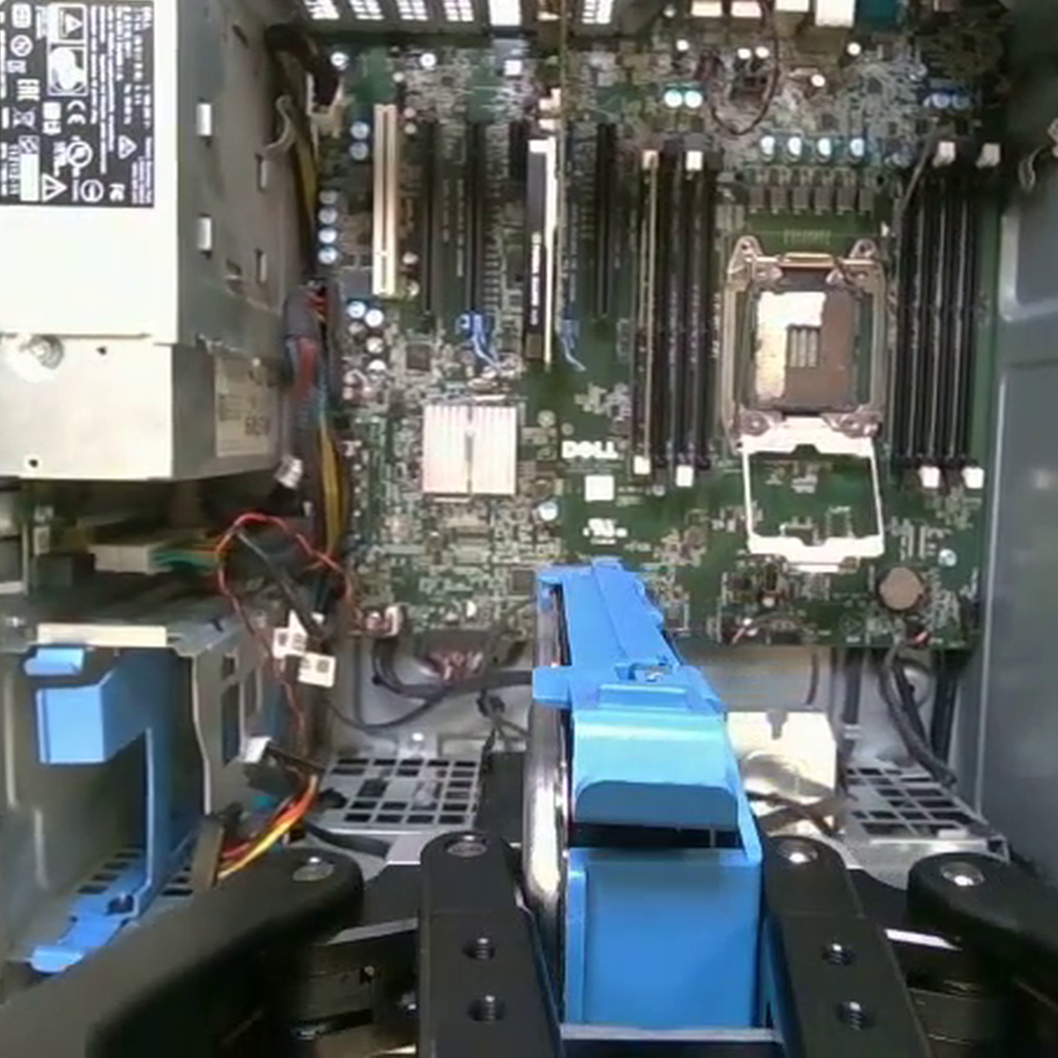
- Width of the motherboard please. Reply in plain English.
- The estimated width of the motherboard is 31.0 cm.
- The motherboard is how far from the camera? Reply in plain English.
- Measured from the camera, the motherboard is 43.7 cm away.
